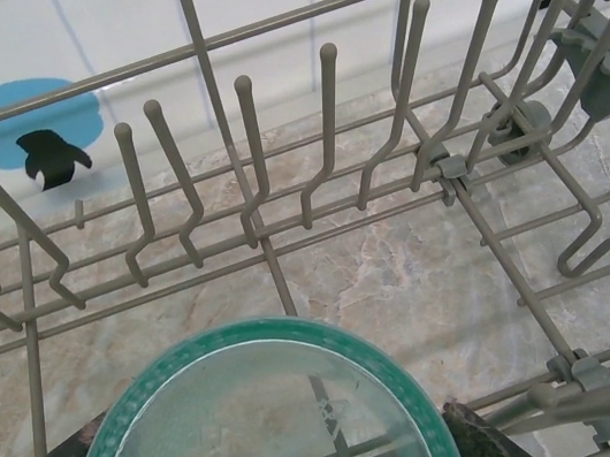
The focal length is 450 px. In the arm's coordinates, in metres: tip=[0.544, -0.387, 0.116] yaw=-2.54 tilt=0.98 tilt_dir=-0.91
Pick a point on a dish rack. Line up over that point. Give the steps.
Dish rack: pixel (585, 390)
Going straight down, the gripper lands at: (284, 432)
Offset right in the picture ≈ 0.097 m
Offset up in the picture ≈ 0.021 m
Picture right, in the arm's axes = (cos(yaw), sin(yaw)) = (cos(-2.54), sin(-2.54)) = (-0.824, -0.566)
Picture up, in the arm's axes = (-sin(yaw), cos(yaw)) = (0.566, -0.824)
Move = offset right × picture right + offset up × picture up = 0.097 × (-0.824, -0.566) + 0.021 × (0.566, -0.824) = (-0.068, -0.072) m
New position = tip + move = (0.544, -0.387) + (-0.068, -0.072) = (0.476, -0.459) m
Length of the move = √((-0.068)² + (-0.072)²) = 0.099 m
Lined up to begin with (within 0.02 m)? 0.099 ≥ 0.02, so no
